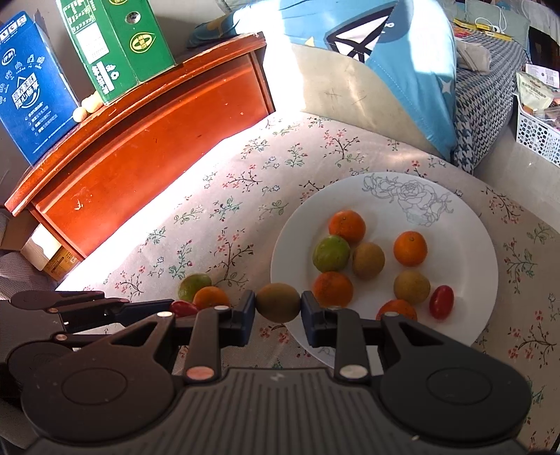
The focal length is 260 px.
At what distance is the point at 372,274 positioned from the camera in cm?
19.3

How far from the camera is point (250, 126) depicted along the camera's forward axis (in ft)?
1.45

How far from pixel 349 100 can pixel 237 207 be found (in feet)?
0.70

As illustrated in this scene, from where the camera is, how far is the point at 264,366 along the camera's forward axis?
18.8 cm

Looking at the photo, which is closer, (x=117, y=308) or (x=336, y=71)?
(x=117, y=308)

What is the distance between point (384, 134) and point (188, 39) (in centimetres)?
60.4

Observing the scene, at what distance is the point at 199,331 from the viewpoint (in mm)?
77

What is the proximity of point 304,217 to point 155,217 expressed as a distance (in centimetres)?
22.8

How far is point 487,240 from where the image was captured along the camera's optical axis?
6.88 inches

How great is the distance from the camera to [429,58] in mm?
189

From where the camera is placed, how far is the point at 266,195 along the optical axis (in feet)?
1.02

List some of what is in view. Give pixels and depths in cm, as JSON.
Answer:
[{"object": "kiwi", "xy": [278, 303], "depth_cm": 12.6}]

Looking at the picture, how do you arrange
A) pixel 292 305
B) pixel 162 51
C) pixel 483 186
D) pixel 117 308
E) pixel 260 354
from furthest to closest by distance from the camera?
pixel 162 51 > pixel 483 186 > pixel 260 354 > pixel 117 308 > pixel 292 305

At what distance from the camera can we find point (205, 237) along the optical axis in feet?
0.98

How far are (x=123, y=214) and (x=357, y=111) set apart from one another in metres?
0.39

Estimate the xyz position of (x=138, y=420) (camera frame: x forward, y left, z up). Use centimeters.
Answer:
(3.6, 2.7, -3.7)

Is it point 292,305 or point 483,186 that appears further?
point 483,186

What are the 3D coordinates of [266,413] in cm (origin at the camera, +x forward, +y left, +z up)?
(4.4, 0.2, -3.6)
